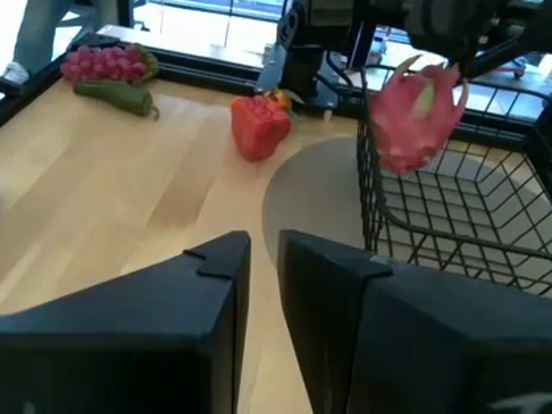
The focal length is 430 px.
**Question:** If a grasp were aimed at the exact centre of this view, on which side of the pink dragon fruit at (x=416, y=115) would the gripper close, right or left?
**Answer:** left

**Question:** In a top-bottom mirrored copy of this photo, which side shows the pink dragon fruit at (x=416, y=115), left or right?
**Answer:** right

